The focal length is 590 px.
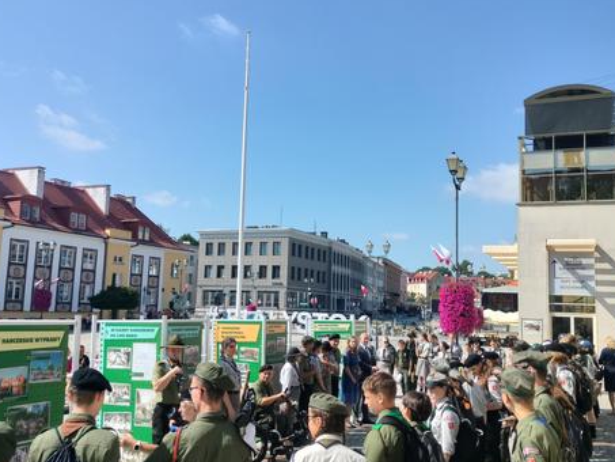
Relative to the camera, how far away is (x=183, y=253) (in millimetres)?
67263

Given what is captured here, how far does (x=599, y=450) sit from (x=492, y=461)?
4.54 m

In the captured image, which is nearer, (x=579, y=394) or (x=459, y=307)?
(x=579, y=394)

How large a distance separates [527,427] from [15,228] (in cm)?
5111

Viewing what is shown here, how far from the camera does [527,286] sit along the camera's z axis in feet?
99.7

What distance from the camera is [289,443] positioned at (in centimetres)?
953

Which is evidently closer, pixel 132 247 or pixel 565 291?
pixel 565 291

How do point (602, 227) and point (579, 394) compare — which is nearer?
point (579, 394)

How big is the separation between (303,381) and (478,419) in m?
3.93

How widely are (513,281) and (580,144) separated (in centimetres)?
1959

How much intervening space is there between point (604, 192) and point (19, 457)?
102 feet

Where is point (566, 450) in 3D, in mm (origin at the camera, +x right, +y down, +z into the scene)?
(1877, 1588, 4316)

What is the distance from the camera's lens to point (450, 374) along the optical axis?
6.51 meters

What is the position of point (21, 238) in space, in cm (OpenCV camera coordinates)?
(-2373, 62, 4867)

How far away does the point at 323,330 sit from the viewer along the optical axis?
673 inches

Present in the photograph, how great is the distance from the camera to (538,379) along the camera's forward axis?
16.9ft

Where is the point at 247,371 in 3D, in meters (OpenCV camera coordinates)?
(-1.18, 2.76, 11.62)

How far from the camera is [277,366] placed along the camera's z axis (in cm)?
1301

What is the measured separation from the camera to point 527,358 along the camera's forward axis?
5402mm

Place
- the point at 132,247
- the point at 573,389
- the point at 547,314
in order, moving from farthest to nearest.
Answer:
1. the point at 132,247
2. the point at 547,314
3. the point at 573,389

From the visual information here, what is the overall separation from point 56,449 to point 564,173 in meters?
32.0

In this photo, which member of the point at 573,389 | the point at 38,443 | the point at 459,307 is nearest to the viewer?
the point at 38,443

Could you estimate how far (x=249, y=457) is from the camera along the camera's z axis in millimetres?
3638
